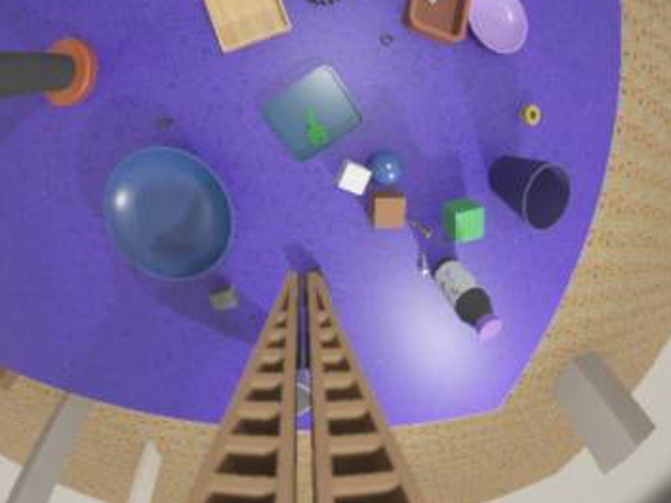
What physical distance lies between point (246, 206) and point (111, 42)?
0.915ft

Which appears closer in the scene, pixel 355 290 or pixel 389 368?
pixel 355 290

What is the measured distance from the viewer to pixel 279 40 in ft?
0.983

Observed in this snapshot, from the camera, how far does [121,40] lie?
264 mm

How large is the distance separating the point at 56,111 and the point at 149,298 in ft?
1.015

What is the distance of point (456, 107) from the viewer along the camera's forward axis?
1.179 ft

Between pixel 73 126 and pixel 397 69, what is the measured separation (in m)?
0.423

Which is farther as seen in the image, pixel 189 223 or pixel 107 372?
pixel 107 372

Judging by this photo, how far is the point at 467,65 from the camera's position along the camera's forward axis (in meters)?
0.336

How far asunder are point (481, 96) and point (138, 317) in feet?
1.966

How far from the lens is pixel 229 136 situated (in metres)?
0.343

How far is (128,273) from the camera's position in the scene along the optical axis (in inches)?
16.00

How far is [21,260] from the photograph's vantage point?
369 mm

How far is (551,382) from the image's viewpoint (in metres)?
1.938

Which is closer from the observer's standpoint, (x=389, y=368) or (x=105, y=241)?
(x=105, y=241)

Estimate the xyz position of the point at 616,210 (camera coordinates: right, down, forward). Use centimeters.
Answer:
(157.4, -17.6, 131.2)

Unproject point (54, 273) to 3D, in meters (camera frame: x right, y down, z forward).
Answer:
(-0.462, 0.049, 0.390)
